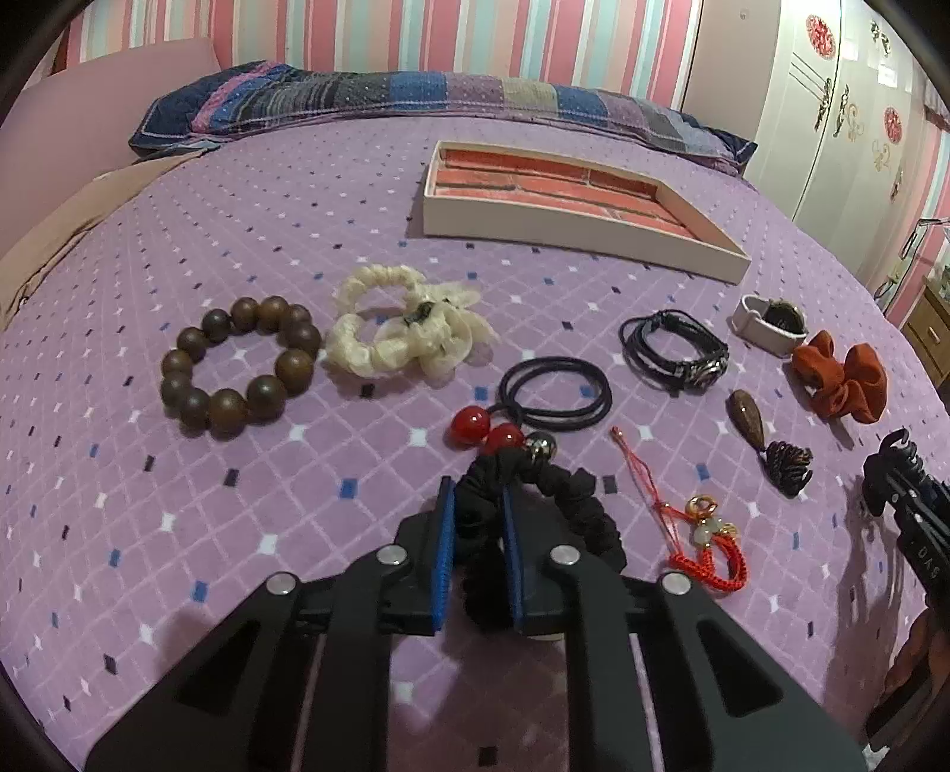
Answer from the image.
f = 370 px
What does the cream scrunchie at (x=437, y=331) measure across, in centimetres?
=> 7.5 centimetres
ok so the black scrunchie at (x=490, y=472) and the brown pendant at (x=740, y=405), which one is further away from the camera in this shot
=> The brown pendant
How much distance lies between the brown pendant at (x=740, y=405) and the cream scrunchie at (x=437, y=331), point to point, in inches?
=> 6.9 inches
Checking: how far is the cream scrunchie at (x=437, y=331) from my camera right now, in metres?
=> 0.162 metres
